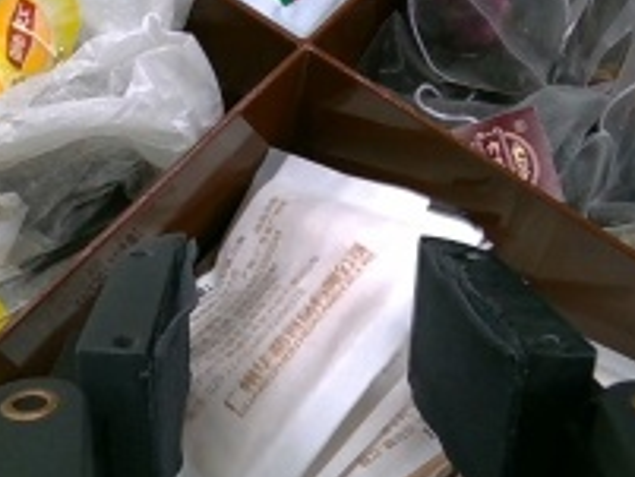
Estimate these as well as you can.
For this image, determine the depth of the point near column 333, row 115. -> 5.4 inches
Need depth of point column 266, row 175 from the camera. -> 5.5 inches
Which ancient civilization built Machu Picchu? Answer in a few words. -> The Inca
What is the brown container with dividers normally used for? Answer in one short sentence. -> It is used to keep small items sorted in separate compartments.
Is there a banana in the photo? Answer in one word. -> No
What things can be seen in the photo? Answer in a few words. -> Brown divided container, white packets, tea bags, black gripper fingers
For the log: distance between the point near column 333, row 115 and the white sachets near column 317, row 304? -> 1.5 inches
